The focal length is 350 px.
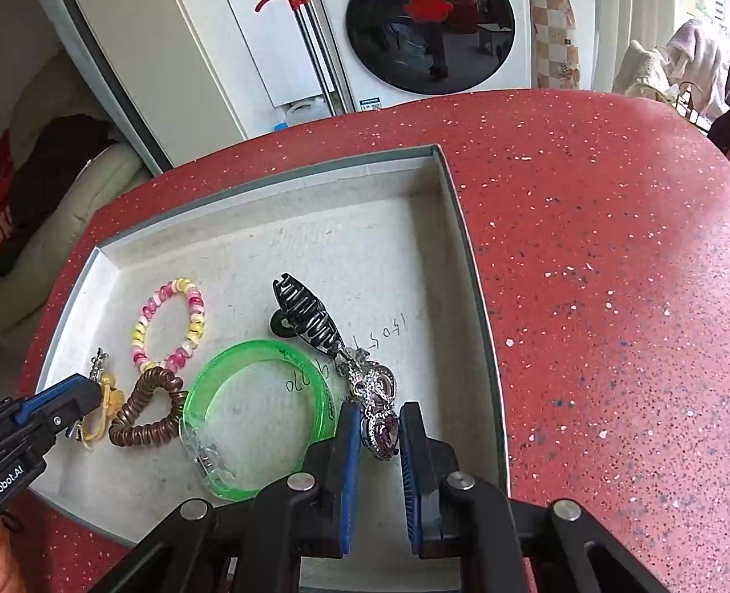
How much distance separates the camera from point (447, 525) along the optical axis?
6.1 centimetres

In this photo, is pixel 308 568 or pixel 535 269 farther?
pixel 535 269

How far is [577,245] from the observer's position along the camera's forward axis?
167mm

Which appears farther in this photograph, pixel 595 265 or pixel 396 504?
pixel 595 265

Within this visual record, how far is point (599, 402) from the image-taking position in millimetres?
121

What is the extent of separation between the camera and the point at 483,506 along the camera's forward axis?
6.1 cm

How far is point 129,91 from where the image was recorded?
0.658 metres

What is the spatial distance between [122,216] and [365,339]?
362 millimetres

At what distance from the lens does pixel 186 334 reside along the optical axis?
19.2 centimetres

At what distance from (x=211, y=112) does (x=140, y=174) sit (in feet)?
1.115

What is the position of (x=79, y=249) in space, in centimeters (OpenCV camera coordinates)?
(-37.3, -7.2, 34.3)

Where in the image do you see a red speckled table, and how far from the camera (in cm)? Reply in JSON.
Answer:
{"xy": [644, 308], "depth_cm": 13.7}

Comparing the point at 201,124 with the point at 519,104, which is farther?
the point at 201,124

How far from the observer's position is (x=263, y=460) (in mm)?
138

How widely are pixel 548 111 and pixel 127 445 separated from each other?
395 mm

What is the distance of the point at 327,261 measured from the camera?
0.645 ft

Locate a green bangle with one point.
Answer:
(255,346)

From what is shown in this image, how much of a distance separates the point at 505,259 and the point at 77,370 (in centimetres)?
31.1

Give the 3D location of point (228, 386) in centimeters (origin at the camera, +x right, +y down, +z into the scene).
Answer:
(-6.9, 4.4, 16.4)
